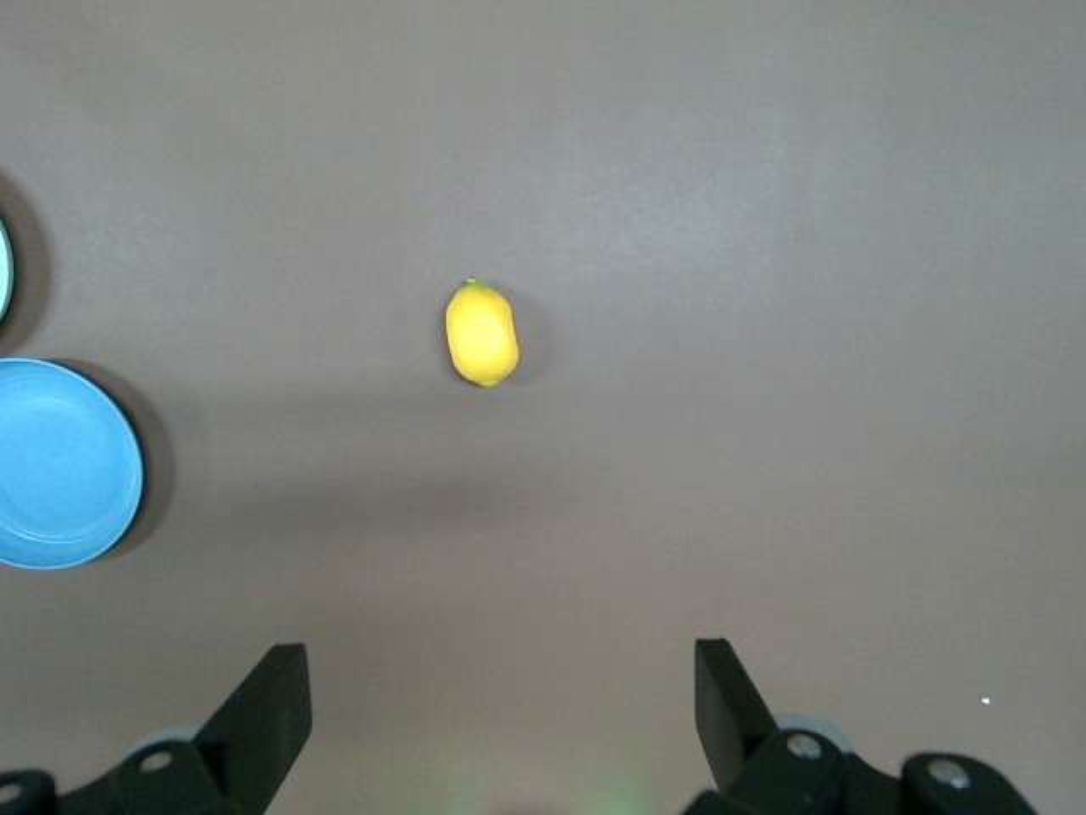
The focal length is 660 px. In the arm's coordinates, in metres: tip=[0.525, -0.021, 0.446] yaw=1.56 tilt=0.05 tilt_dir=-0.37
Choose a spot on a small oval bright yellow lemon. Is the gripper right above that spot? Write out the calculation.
Small oval bright yellow lemon: pixel (481, 330)
Where the gripper would land: (539, 395)
Offset right in the image: about -0.045 m
Offset up in the image: about 0.063 m
Image right, in the arm's axes = (cos(yaw), sin(yaw)) = (cos(1.56), sin(1.56)) = (0.011, 1.000)
Image up, in the arm's axes = (-sin(yaw), cos(yaw)) = (-1.000, 0.011)
Move = offset right * image right + offset up * image up = -0.045 * (0.011, 1.000) + 0.063 * (-1.000, 0.011) = (-0.063, -0.044) m
New position = tip + move = (0.525, -0.021) + (-0.063, -0.044) = (0.462, -0.065) m
Length of the move = sqrt((-0.063)^2 + (-0.044)^2) = 0.077 m
Lined up (within 0.02 m)? 0.077 >= 0.02, so no
